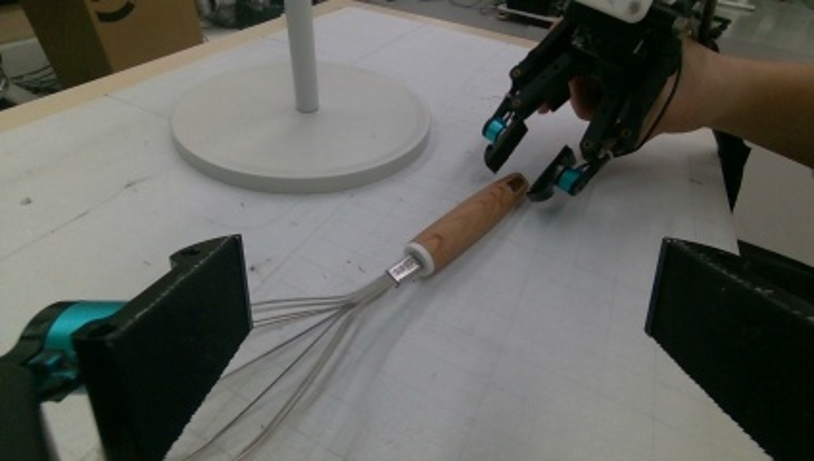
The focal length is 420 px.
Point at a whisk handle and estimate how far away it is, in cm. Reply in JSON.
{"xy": [442, 242], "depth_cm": 23.1}
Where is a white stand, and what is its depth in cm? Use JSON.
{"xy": [275, 141], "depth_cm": 31.0}
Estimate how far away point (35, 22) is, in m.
1.420
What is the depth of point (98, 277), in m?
0.214
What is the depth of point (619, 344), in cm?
21.5
